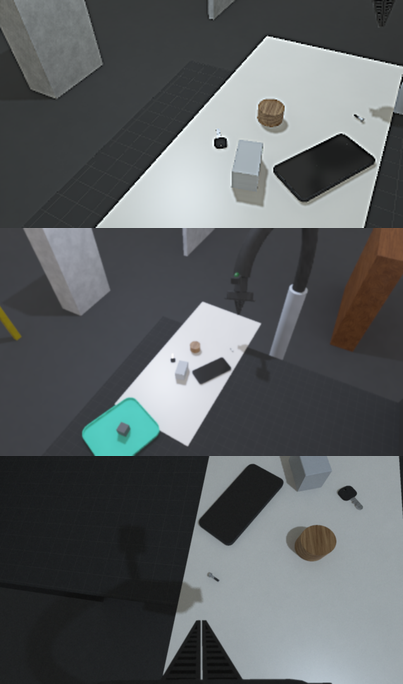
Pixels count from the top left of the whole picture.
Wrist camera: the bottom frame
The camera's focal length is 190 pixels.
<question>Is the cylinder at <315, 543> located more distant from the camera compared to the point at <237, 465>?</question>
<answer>no</answer>
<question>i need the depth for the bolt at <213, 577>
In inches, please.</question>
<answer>~11.5 inches</answer>
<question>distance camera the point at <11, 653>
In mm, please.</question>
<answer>~1009 millimeters</answer>
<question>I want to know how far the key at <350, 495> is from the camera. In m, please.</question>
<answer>~0.295 meters</answer>
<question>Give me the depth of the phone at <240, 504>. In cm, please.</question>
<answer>~31.5 centimeters</answer>
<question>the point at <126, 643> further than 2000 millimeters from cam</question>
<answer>no</answer>
